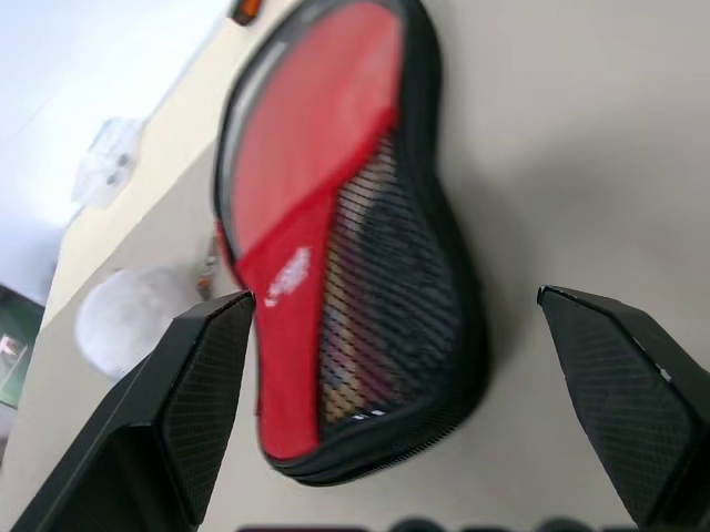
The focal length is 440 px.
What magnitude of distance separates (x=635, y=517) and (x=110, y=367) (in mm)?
255

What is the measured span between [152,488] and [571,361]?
0.272 feet

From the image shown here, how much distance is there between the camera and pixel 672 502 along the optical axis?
0.208 ft

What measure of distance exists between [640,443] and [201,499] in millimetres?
72

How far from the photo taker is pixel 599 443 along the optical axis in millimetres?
81

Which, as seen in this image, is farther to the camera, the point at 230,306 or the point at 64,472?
the point at 230,306

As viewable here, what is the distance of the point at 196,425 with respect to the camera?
70 mm

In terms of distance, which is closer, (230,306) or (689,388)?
(689,388)

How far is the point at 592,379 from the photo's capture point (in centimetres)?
8.3

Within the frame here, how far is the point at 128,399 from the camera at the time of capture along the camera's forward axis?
6.2 cm

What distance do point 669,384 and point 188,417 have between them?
7.2 centimetres

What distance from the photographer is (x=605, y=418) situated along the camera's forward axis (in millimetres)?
79

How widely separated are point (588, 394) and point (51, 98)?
79.7cm

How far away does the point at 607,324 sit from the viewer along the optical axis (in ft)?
0.26

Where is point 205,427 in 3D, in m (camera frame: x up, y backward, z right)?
(-0.027, -0.073, -0.024)

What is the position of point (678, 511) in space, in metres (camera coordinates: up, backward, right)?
(-0.036, -0.063, 0.048)

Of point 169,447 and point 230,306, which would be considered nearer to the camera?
point 169,447

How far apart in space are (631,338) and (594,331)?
0.036 feet

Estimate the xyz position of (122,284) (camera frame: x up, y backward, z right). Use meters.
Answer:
(-0.011, -0.262, -0.137)

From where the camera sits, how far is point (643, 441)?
0.225 feet

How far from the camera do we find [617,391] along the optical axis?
7.5 centimetres
